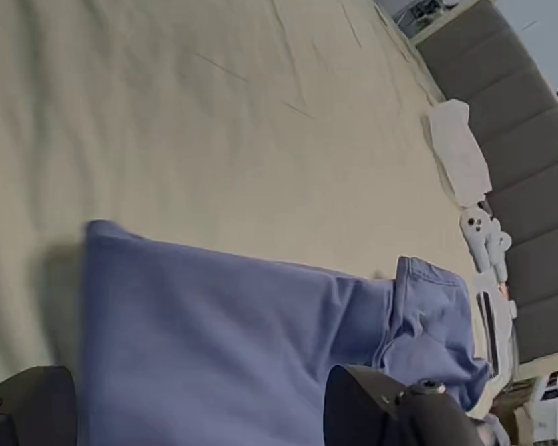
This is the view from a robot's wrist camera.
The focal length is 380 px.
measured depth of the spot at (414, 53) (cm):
116
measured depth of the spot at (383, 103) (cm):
63
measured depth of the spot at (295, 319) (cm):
22
